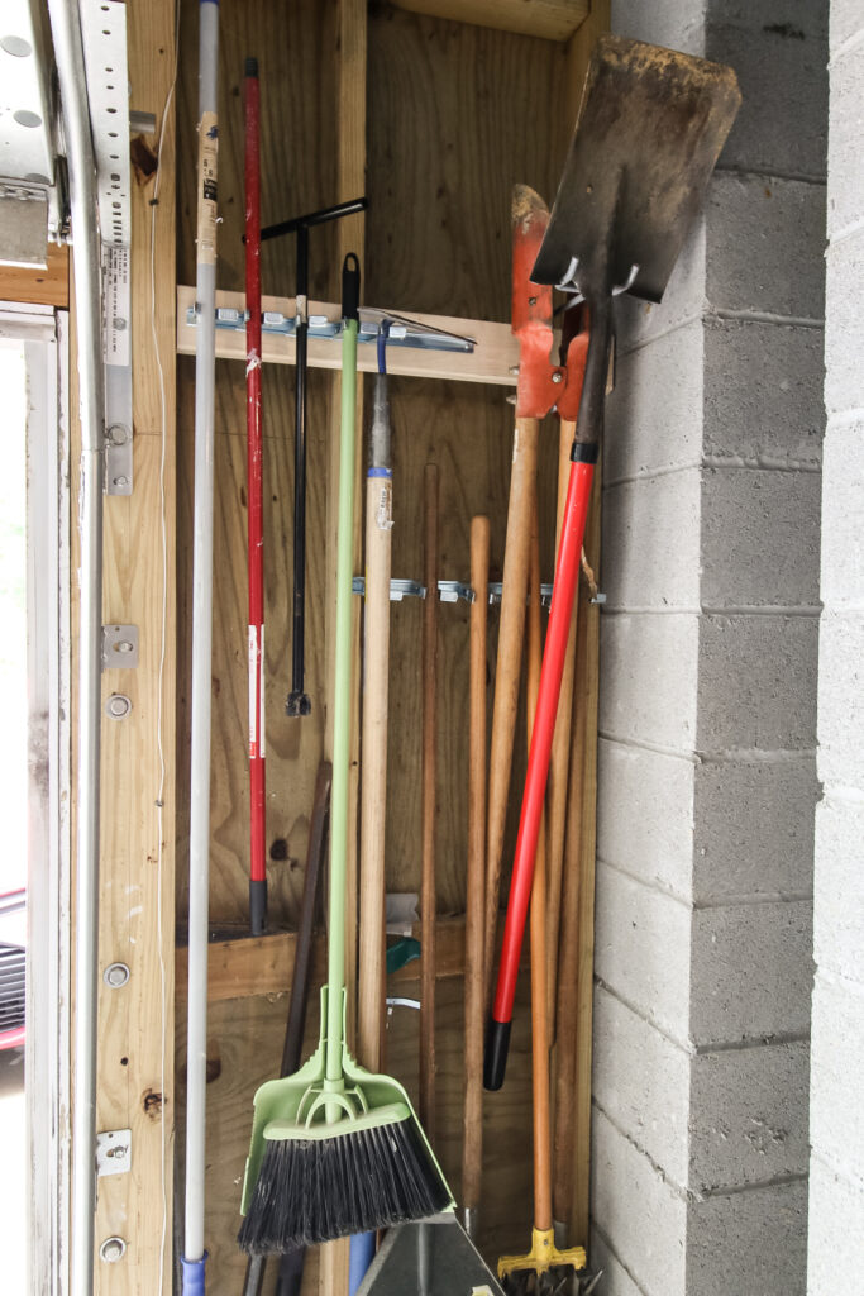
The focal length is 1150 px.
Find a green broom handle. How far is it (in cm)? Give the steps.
Position in the image: (344, 661)
Edge pixels: (332, 1076), (352, 253)
Span in the image = sqrt((352 - 332)**2 + (1076 - 253)**2) = 823 px
True span ~ 112.2 cm
Distance from the camera = focal length * true span / span in the image = 1150 * 112.2 / 823 = 156.8 cm
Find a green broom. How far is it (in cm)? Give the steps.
Position in the image: (330, 1100)
Edge pixels: (330, 1240), (354, 261)
Span in the image = sqrt((354 - 330)**2 + (1240 - 261)**2) = 979 px
True span ~ 130.6 cm
Distance from the camera = focal length * true span / span in the image = 1150 * 130.6 / 979 = 153.4 cm
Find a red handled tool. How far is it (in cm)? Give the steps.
Position in the image: (600, 262)
Edge pixels: (483, 1078), (654, 52)
Span in the image = sqrt((654 - 483)**2 + (1078 - 52)**2) = 1040 px
True span ~ 136.6 cm
Distance from the camera = focal length * true span / span in the image = 1150 * 136.6 / 1040 = 151.0 cm
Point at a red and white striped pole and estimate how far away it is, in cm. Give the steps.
Position in the image: (257, 532)
Edge pixels: (251, 58), (257, 933)
Span in the image = sqrt((257 - 251)**2 + (933 - 58)**2) = 875 px
True span ~ 119.1 cm
Distance from the camera = focal length * true span / span in the image = 1150 * 119.1 / 875 = 156.5 cm
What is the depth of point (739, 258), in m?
1.527
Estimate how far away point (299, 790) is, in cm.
174.7
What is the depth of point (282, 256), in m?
1.697
